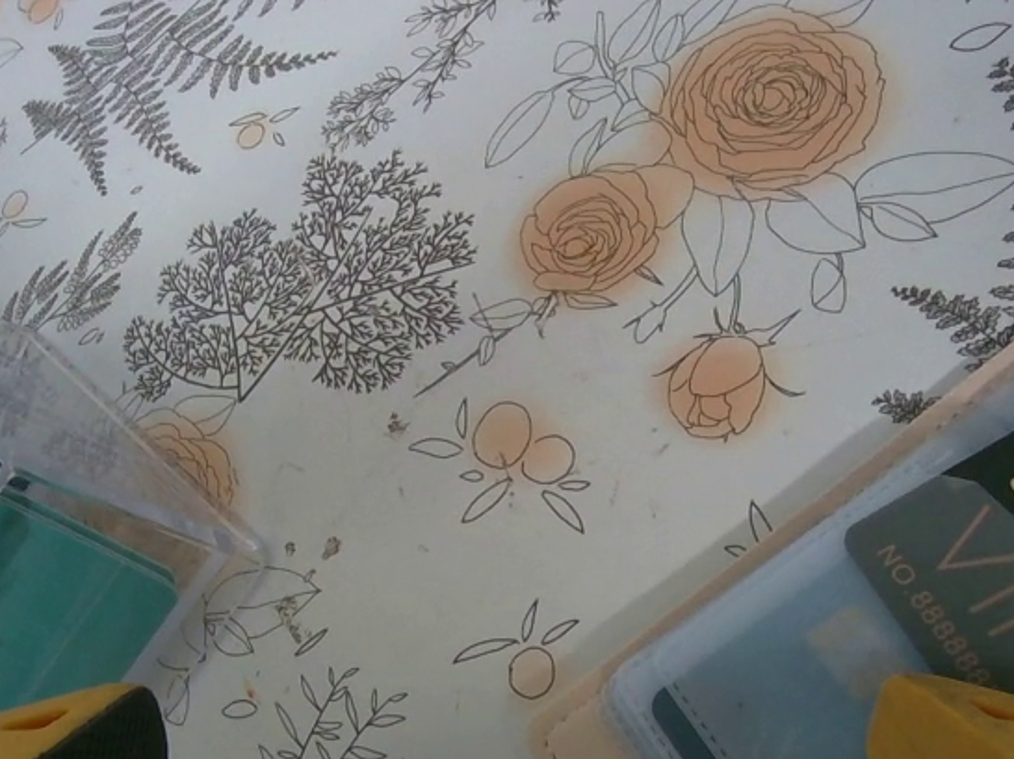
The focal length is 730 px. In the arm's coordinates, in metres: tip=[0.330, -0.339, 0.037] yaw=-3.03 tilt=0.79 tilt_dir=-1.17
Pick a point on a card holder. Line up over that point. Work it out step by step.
Card holder: pixel (706, 756)
Going straight down, the gripper lands at: (564, 708)
Gap right in the image ≈ 0.022 m
Gap up in the image ≈ -0.007 m
Image right, in the arm's axes = (cos(yaw), sin(yaw)) = (cos(-3.03), sin(-3.03)) = (-0.994, -0.111)
Image up, in the arm's axes = (-sin(yaw), cos(yaw)) = (0.111, -0.994)
Move = gap right · image right + gap up · image up = 0.022 · (-0.994, -0.111) + (-0.007) · (0.111, -0.994) = (-0.023, 0.005) m
New position = tip + move = (0.330, -0.339) + (-0.023, 0.005) = (0.307, -0.334) m
Length of the move = √((-0.023)² + 0.005²) = 0.024 m
Lined up before the move (within 0.02 m)? 0.024 ≥ 0.02, so no
